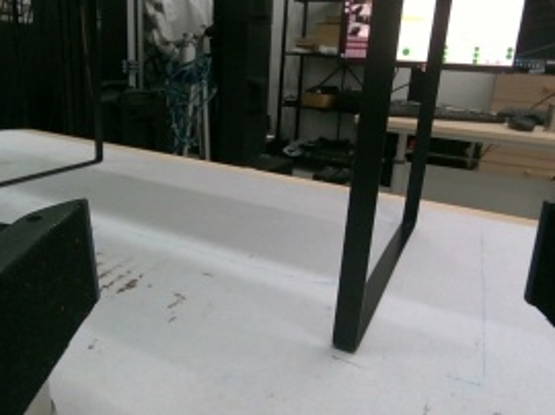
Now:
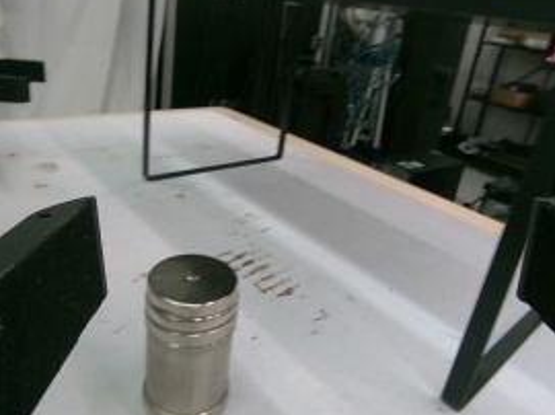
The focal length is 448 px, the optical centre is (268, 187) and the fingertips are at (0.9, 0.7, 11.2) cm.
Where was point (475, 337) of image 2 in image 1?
[353, 278]
